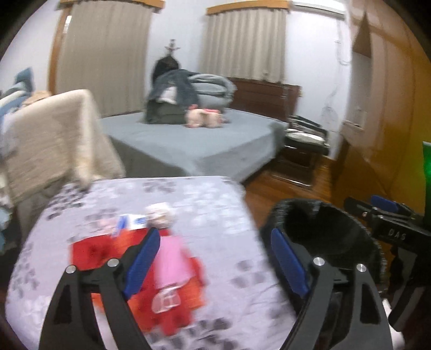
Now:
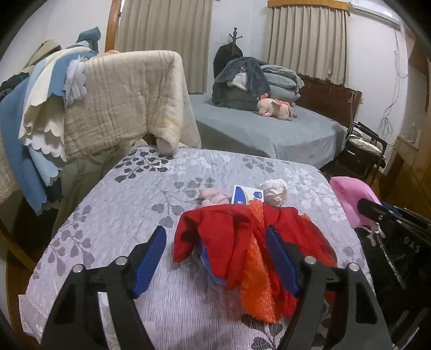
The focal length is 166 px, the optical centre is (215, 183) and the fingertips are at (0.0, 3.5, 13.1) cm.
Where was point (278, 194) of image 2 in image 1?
[157, 218]
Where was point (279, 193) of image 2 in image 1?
[157, 217]
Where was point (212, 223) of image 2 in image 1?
[78, 255]
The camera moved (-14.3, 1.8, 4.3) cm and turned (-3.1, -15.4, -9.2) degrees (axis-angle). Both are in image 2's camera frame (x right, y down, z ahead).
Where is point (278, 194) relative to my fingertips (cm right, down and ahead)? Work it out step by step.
In image 1: (157, 218)
Lens distortion: too large to triangulate
Estimated depth ≈ 27.5 cm
Right of the camera ≈ 11.0 cm
Down from the camera ≈ 2.0 cm
Offset = (right, down, depth) − fingertips = (11.0, 2.0, 27.5) − (0.0, 3.5, 13.1) = (11.0, -1.5, 14.4) cm
Is that point where the fingertips would close? no
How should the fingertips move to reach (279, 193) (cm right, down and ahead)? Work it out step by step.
In image 1: (157, 217)
Lens distortion: too large to triangulate
Estimated depth ≈ 27.4 cm
Right of the camera ≈ 11.2 cm
Down from the camera ≈ 1.7 cm
Offset = (right, down, depth) − fingertips = (11.2, 1.7, 27.4) − (0.0, 3.5, 13.1) = (11.2, -1.8, 14.3) cm
Is that point where the fingertips would close? no
